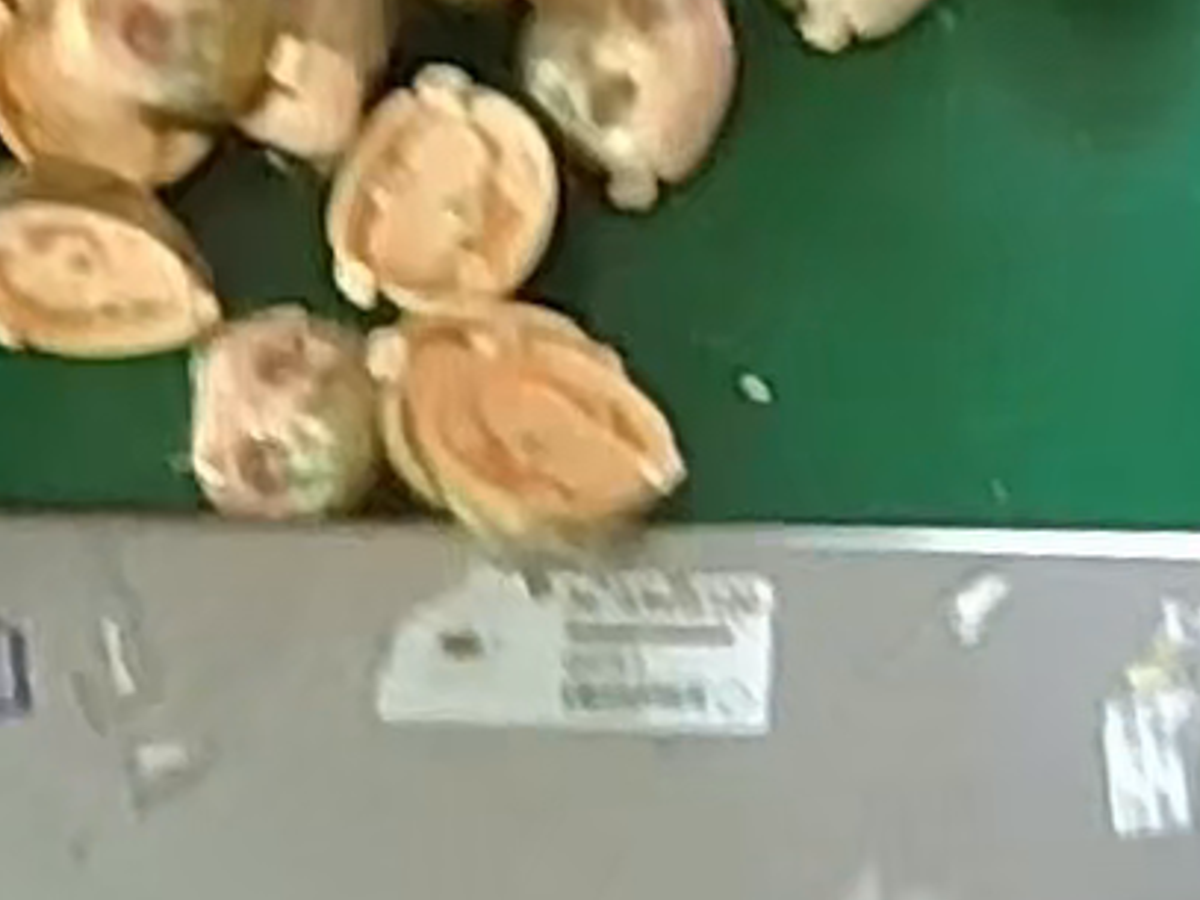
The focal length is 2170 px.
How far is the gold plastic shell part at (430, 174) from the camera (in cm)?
46.6
